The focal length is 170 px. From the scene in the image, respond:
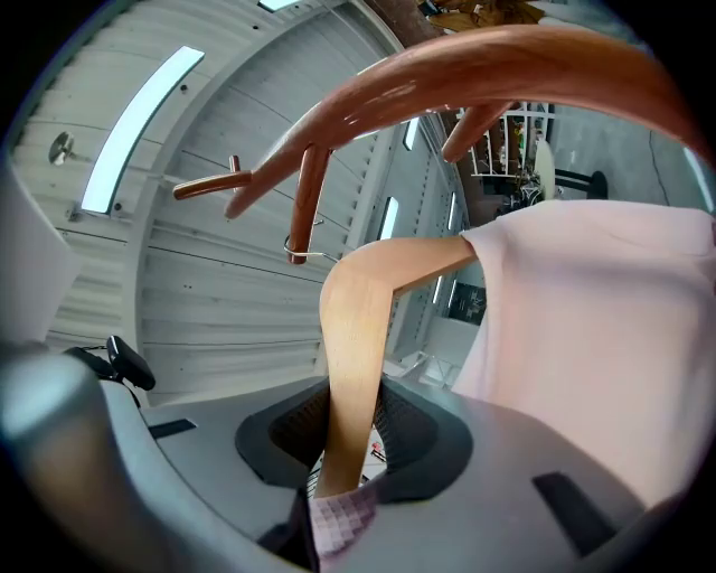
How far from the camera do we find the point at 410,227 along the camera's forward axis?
326.0 cm

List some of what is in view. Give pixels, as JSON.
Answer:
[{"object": "rack peg", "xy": [307, 189]}, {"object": "garment", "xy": [593, 326]}]

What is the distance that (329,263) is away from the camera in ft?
6.523

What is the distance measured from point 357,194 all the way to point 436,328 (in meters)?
4.940

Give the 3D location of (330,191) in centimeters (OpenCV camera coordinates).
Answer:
(-30.4, -111.9, 173.7)

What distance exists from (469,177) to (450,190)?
731mm

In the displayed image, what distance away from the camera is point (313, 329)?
2032 millimetres

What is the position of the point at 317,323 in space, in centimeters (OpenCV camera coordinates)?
(-50.1, 40.2, 205.3)

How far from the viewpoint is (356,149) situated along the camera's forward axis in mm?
1820

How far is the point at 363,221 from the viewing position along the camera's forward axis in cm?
200.8

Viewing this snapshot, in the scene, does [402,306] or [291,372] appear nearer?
[291,372]

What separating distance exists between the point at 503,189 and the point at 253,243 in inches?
244.83

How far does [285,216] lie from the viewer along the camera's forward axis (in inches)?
57.18

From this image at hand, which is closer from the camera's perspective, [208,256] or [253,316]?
[208,256]

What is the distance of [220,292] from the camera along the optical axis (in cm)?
118.1

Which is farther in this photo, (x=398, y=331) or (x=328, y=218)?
(x=398, y=331)

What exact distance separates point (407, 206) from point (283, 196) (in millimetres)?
2461

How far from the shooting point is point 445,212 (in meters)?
4.558
